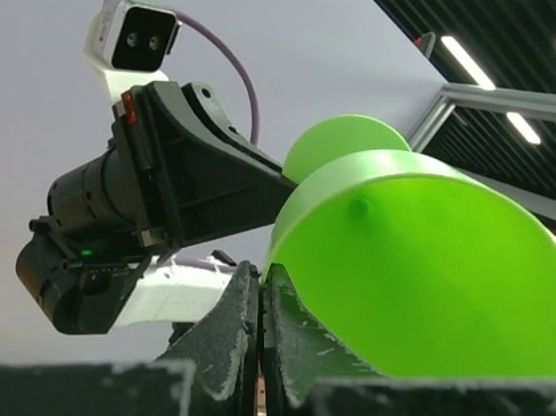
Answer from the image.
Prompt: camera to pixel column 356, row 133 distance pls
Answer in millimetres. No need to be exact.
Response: 272 mm

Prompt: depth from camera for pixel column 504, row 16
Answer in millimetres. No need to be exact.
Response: 2754 mm

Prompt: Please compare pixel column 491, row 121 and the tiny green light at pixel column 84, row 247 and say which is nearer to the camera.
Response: the tiny green light at pixel column 84, row 247

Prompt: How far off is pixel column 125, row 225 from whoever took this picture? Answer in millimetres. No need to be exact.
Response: 341 mm

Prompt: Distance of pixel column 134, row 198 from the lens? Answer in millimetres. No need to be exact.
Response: 307 mm

